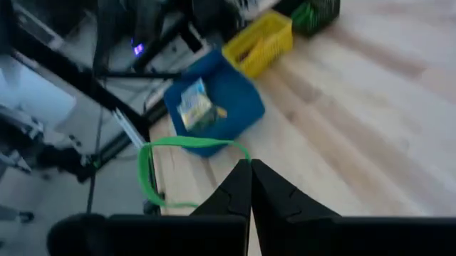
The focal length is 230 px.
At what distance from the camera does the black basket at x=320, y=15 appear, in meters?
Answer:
~0.485m
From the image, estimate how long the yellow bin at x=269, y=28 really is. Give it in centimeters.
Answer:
~18.1cm
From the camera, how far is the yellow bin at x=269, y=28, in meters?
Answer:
~0.593m
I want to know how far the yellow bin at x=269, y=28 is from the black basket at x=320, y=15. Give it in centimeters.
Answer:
~14.1cm
